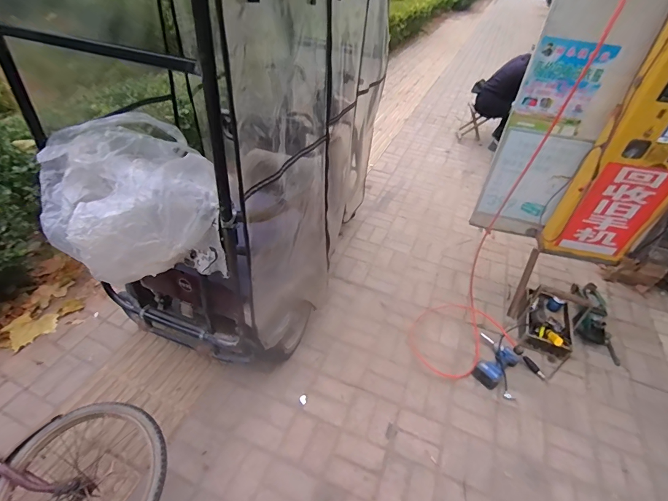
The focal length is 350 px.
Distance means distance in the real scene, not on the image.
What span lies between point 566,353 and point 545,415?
1.099 feet

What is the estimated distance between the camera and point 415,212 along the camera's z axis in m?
2.597

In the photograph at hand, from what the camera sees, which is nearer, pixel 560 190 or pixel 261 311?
pixel 261 311

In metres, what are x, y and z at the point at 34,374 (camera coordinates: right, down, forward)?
(-1.346, 0.558, 1.567)

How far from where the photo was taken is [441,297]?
1.956 meters

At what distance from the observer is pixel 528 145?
1.616m

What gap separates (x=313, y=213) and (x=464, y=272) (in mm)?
1225

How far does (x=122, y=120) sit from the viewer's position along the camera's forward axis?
112.0cm

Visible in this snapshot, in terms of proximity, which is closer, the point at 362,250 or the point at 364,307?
the point at 364,307

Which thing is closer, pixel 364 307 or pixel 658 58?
pixel 658 58

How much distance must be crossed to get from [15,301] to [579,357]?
284.9cm

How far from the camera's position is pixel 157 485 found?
1.056 m

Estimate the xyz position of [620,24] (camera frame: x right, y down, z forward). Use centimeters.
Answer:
(106.0, -83.5, 129.3)

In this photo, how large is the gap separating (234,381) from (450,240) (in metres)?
1.607

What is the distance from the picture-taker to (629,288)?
2052 millimetres

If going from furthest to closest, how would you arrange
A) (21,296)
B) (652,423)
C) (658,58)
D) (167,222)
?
1. (21,296)
2. (652,423)
3. (658,58)
4. (167,222)

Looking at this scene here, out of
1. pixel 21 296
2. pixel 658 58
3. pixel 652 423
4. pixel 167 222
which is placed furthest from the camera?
pixel 21 296

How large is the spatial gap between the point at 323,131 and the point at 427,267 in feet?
4.070

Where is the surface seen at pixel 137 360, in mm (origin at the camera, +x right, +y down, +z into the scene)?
(-915, 511, 1629)

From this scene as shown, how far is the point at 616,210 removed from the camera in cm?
154.6

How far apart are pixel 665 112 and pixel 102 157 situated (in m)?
1.865

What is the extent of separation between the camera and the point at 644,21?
1251 mm

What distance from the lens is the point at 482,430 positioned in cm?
143.2
